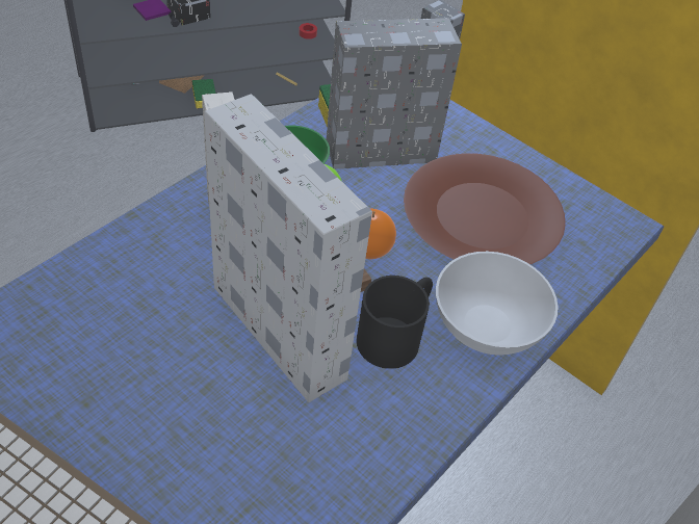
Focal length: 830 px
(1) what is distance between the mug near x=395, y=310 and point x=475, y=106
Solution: 73.9 cm
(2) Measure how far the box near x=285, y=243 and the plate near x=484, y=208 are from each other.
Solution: 44.0 cm
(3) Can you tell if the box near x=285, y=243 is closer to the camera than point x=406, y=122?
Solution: yep
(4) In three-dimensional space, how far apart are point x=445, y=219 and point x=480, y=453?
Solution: 73.1 cm
